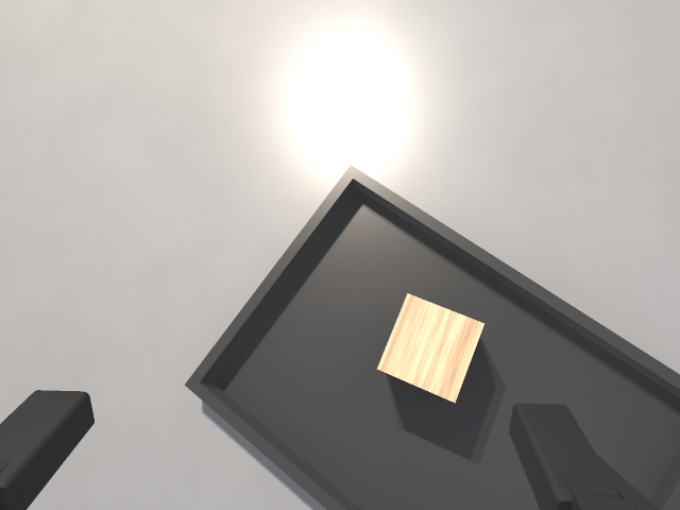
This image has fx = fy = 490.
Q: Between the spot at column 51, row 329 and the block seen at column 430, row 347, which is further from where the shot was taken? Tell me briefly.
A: My answer is the spot at column 51, row 329.
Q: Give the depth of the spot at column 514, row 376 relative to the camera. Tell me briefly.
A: 20.9 centimeters, roughly.
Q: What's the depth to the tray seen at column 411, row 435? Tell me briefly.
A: Roughly 21.2 centimeters.
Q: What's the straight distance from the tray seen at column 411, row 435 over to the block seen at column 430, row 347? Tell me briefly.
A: Around 4.9 centimeters.
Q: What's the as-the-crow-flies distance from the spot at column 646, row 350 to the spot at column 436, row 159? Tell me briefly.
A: Approximately 12.9 centimeters.
